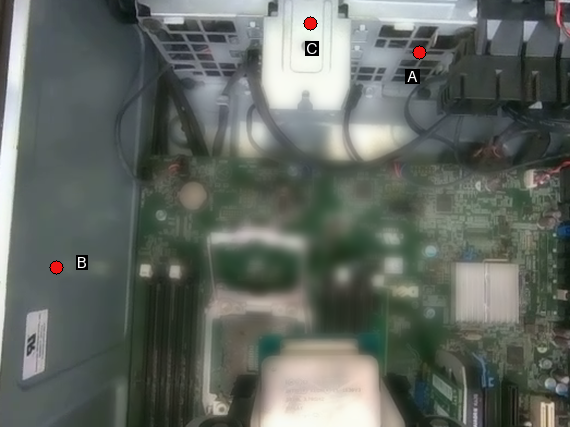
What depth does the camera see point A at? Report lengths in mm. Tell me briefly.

Maybe 278 mm.

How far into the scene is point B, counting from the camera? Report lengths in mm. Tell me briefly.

217 mm or so.

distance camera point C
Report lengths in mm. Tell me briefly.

Point C sits about 240 mm away.

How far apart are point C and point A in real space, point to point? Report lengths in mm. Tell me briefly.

That's roughly 82 mm.

